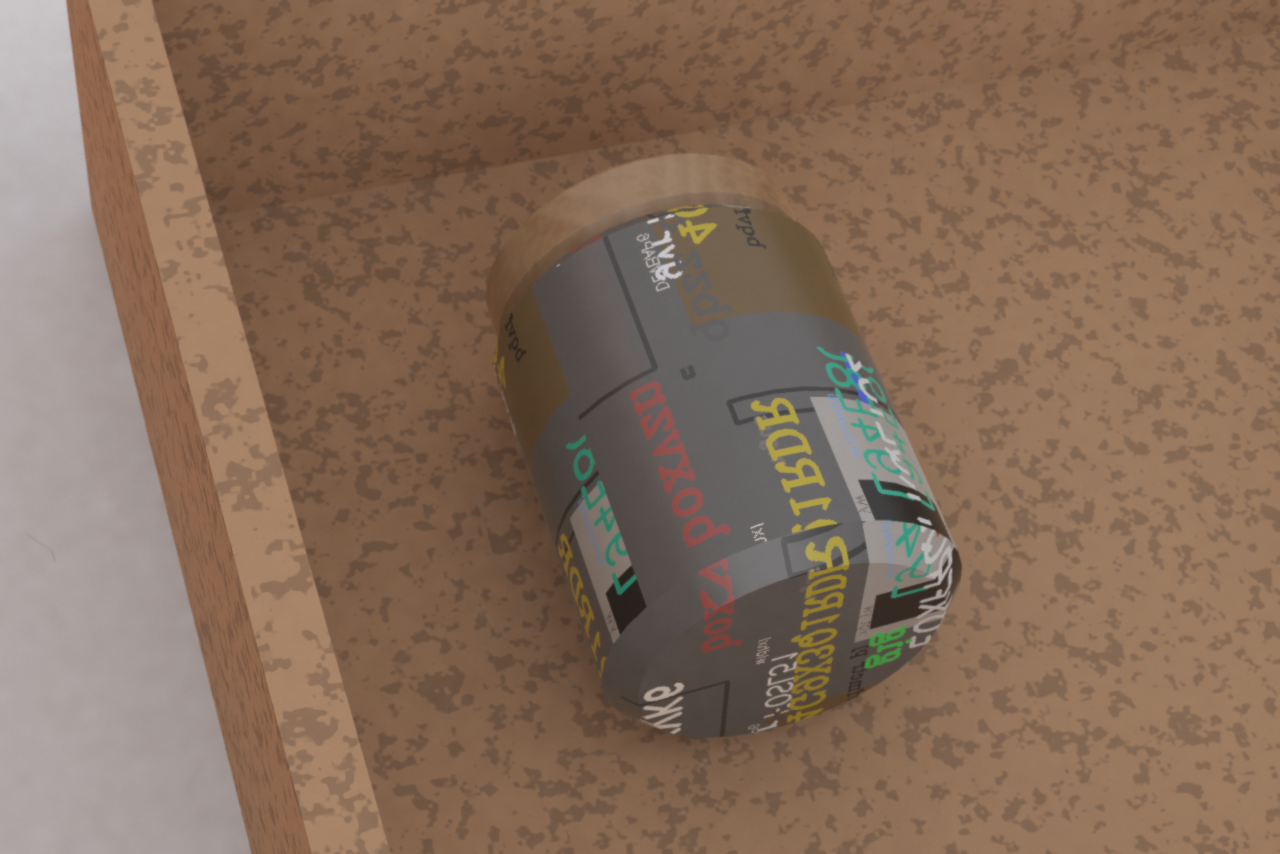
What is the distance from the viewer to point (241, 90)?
0.58 meters

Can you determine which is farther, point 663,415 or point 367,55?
point 367,55

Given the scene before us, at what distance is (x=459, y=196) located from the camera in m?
0.63

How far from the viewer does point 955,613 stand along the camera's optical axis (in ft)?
1.88

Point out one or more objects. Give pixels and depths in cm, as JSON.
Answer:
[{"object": "jar", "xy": [713, 449], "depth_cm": 49.9}]

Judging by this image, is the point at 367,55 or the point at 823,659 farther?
the point at 367,55

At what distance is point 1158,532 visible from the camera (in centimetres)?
59.2

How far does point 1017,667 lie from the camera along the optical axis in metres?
0.57

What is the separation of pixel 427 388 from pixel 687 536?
0.12 metres

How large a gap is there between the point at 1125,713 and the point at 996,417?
8.3 centimetres

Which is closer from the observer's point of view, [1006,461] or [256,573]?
[256,573]

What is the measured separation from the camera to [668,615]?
0.49 metres

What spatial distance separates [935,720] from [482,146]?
0.18 meters

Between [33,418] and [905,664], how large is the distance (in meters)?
0.21

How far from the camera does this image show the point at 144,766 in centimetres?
53.5

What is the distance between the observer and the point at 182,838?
52.6 cm

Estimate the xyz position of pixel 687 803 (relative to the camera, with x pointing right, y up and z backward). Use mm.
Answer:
(10, -81, -539)

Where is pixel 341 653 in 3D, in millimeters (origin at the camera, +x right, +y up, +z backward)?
(-66, -50, -551)
